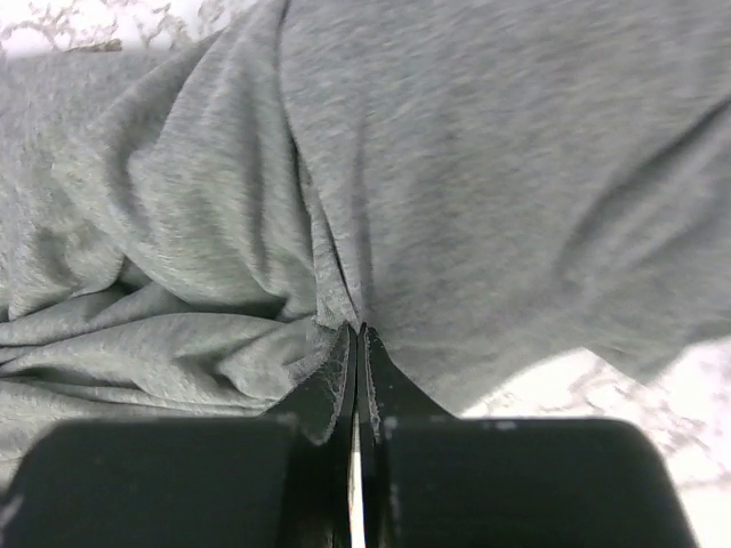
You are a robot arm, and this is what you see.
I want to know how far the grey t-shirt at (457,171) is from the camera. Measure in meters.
It's about 0.150m away.
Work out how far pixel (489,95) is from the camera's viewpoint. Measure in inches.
I'd estimate 5.7in.
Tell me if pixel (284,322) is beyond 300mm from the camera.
No.
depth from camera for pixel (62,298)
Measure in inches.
Its depth is about 7.4in.
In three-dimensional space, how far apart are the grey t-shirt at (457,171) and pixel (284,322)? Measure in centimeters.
Roughly 8.2cm in a straight line.
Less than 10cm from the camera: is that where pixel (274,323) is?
No.
